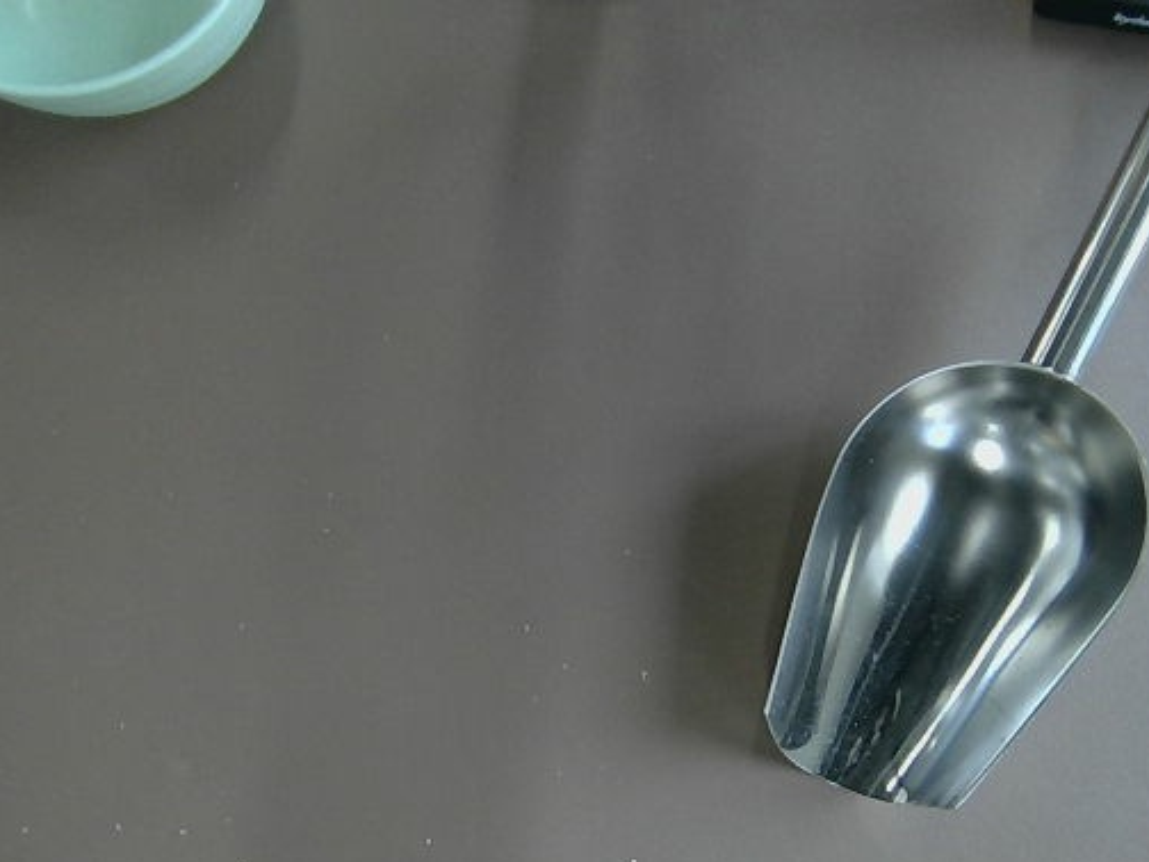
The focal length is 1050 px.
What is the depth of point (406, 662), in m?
0.363
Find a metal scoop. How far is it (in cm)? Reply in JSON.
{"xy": [981, 518], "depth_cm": 34.2}
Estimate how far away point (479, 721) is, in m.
0.362
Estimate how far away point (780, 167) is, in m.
0.369
